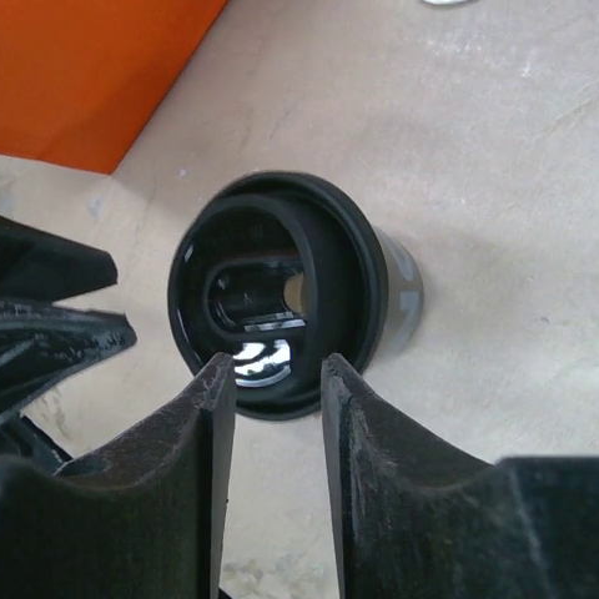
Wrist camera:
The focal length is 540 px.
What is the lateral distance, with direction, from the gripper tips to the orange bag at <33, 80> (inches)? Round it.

5in to the left

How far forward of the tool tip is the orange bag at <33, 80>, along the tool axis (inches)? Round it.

7in

